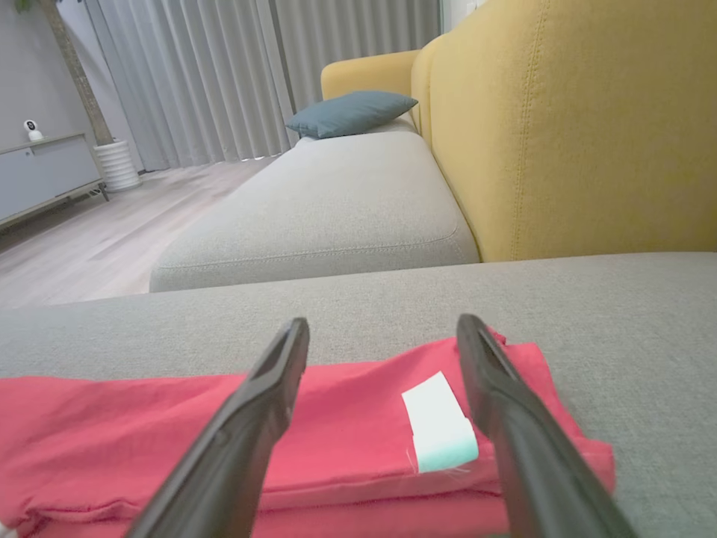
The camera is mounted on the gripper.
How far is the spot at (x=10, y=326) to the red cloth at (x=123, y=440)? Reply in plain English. The 3D distance between the spot at (x=10, y=326) and the red cloth at (x=123, y=440) comes to 35.4 cm.
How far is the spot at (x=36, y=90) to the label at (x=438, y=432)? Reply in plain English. The 3D distance between the spot at (x=36, y=90) and the label at (x=438, y=432) comes to 375.9 cm.
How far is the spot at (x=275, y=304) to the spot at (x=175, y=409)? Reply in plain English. The 3D distance between the spot at (x=275, y=304) and the spot at (x=175, y=409) comes to 15.8 cm.
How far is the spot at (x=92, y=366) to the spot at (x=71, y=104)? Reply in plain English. The 3D distance between the spot at (x=92, y=366) and the spot at (x=71, y=104) comes to 370.1 cm.
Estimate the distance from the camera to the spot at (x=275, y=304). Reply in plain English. The estimated depth of the spot at (x=275, y=304) from the camera is 36.0 cm.
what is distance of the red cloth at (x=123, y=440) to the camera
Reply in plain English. Relative to the camera, the red cloth at (x=123, y=440) sits at a depth of 19.1 cm.
